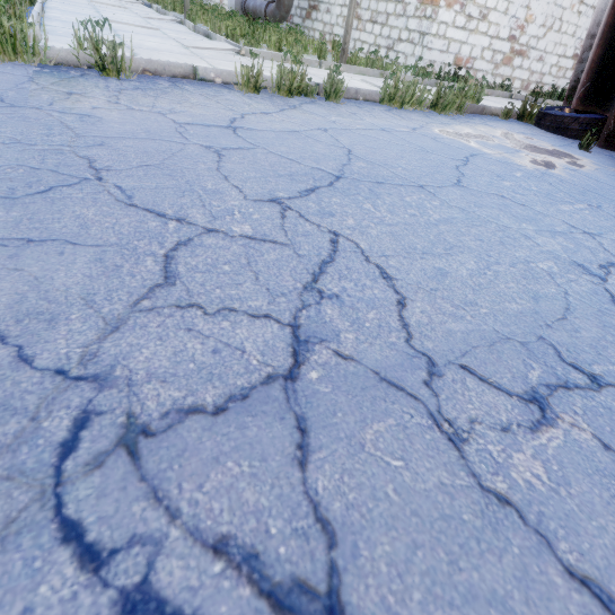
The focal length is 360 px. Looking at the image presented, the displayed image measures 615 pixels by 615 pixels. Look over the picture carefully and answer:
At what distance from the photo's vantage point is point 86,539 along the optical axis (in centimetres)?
64

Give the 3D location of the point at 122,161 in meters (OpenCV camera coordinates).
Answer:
(-0.99, -0.78, 2.03)

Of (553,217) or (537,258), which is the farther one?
(553,217)

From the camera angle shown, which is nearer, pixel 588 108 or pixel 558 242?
pixel 558 242

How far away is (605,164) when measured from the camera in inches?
179

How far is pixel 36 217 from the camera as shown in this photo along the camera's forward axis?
4.79ft

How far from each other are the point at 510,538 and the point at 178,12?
18414 millimetres

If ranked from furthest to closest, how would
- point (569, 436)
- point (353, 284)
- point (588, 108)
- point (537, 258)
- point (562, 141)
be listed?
point (588, 108) > point (562, 141) > point (537, 258) > point (353, 284) > point (569, 436)

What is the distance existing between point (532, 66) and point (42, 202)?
1363 cm

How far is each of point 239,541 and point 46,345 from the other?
713 millimetres

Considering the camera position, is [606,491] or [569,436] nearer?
[606,491]

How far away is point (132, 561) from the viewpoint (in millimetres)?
626

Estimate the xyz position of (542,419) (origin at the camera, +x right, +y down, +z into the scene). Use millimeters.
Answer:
(685, 326, 1008)

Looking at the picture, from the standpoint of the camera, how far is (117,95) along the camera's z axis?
314 centimetres

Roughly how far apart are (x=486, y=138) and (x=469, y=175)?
2.08 m

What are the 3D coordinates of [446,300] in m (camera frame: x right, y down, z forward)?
(0.56, -0.03, 1.43)

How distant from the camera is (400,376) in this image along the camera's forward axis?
41.9 inches

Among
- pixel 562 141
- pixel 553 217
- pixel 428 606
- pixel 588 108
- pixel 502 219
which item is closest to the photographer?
pixel 428 606

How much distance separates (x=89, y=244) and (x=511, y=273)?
1815 mm

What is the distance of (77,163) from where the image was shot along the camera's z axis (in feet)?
6.31

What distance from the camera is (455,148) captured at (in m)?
3.75

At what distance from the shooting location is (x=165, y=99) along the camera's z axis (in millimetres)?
3288

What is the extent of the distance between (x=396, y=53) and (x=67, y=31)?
25.5 ft
